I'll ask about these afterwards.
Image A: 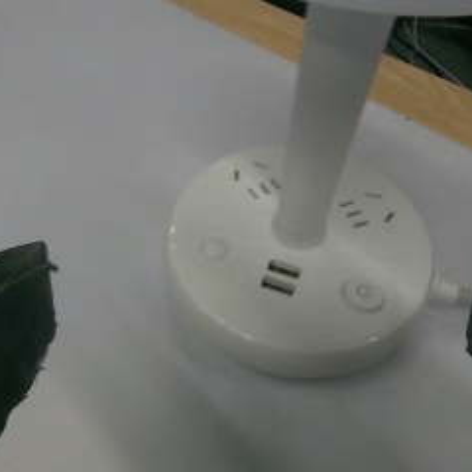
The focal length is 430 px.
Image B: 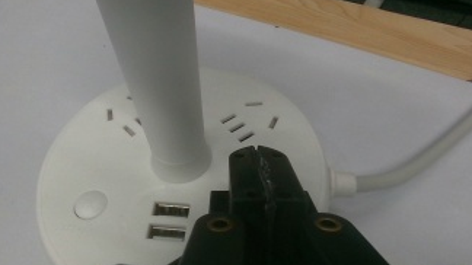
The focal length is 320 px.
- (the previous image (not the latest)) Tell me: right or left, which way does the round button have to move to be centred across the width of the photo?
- Left
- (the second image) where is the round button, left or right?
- Left
